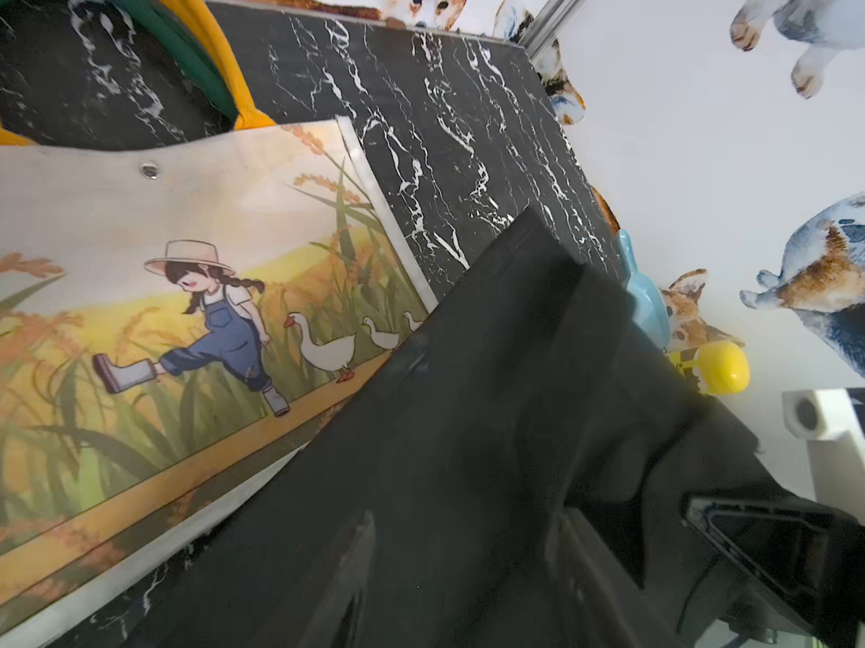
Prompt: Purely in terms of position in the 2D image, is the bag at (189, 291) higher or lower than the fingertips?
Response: higher

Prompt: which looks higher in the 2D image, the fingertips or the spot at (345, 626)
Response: the fingertips

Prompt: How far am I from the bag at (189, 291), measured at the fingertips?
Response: 11 inches

